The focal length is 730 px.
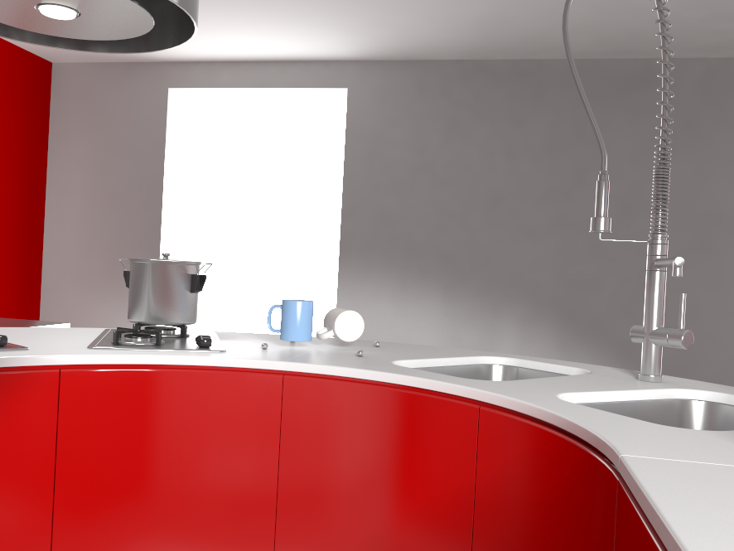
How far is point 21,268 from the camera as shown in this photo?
550cm

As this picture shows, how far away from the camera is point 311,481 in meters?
1.55

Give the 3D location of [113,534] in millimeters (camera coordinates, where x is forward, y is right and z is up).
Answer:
(1528, -531, -542)

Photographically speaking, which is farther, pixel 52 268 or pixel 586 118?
pixel 52 268

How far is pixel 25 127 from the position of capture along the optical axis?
5459mm

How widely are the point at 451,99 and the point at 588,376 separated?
388cm

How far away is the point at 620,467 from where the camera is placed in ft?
2.85

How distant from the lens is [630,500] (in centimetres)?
80

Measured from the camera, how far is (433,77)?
17.1ft

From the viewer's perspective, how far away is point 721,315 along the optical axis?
4.87m

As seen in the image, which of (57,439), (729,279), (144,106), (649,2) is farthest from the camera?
(144,106)

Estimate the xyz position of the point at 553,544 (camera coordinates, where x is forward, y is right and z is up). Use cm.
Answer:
(112, 28, -41)

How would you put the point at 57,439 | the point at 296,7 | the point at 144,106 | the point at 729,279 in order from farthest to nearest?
the point at 144,106, the point at 729,279, the point at 296,7, the point at 57,439

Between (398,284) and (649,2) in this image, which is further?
(398,284)

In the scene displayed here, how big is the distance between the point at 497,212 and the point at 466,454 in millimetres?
3932

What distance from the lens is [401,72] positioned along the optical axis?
5.25m

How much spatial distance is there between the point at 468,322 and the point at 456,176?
1027 mm

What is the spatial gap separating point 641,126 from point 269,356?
4.09m

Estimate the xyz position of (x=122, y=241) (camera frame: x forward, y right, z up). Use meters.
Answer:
(5.63, -1.89, 0.26)

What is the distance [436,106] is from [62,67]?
9.74 feet

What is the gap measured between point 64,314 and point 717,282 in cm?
476

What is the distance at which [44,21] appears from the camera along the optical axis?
5.87 ft

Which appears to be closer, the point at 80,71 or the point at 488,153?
the point at 488,153
